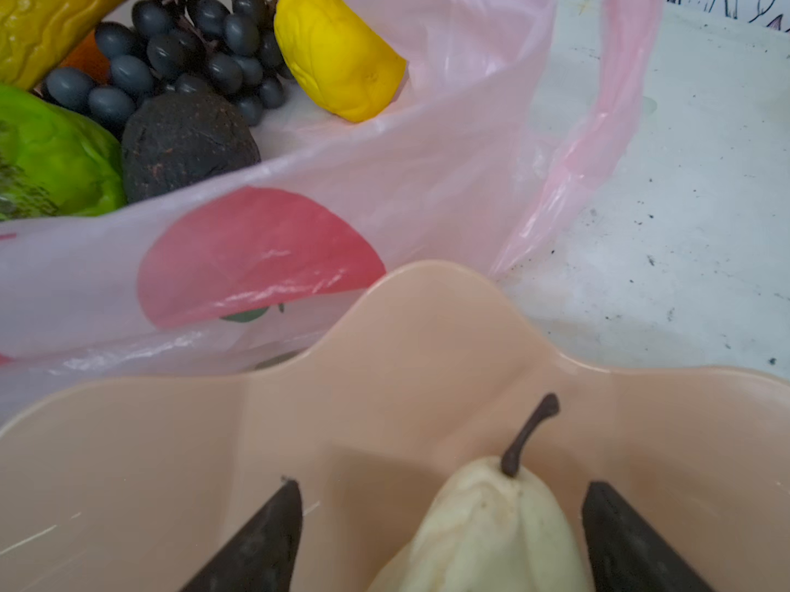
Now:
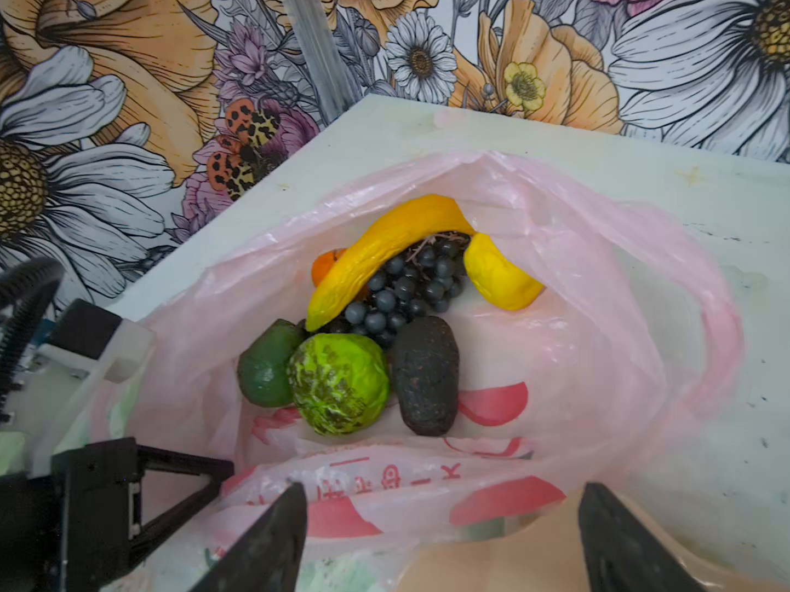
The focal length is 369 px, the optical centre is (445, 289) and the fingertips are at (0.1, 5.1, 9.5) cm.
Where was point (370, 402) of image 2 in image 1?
[72, 206]
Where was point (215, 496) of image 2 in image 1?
out of view
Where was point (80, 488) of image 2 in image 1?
out of view
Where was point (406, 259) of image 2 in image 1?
[176, 18]
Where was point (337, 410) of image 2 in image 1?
out of view
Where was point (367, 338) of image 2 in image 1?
[82, 116]
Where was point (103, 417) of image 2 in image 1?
out of view
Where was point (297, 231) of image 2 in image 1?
out of view
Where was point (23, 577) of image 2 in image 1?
out of view
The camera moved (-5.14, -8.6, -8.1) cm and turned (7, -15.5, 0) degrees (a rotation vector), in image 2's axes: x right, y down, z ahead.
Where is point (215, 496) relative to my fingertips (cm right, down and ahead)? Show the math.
Match in image 1: out of view, so can't triangulate
Depth by eye ~ 24.8 cm
Right of the camera ~ -15.5 cm
Down from the camera ~ 13.0 cm
From the fingertips = (right, down, depth) - fingertips = (-15.5, 13.0, 24.8) - (0.1, 5.1, 9.5) = (-15.6, 7.9, 15.3) cm
Between the fingers? no
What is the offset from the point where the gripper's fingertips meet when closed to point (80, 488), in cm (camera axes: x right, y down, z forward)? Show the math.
Match in image 1: out of view, so can't triangulate
Depth by eye ~ 17.1 cm
Right of the camera ~ -17.0 cm
Down from the camera ~ 8.6 cm
From the fingertips = (right, down, depth) - fingertips = (-17.0, 8.6, 17.1) - (0.1, 5.1, 9.5) = (-17.1, 3.5, 7.6) cm
Between the fingers? no
